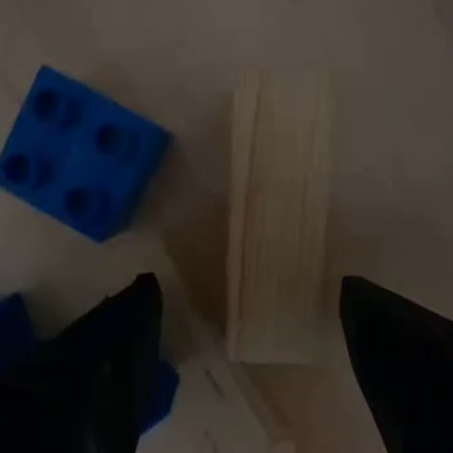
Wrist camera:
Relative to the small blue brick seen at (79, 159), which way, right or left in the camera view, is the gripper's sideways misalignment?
right
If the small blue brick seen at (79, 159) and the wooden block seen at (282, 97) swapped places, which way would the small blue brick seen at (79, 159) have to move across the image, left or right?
right
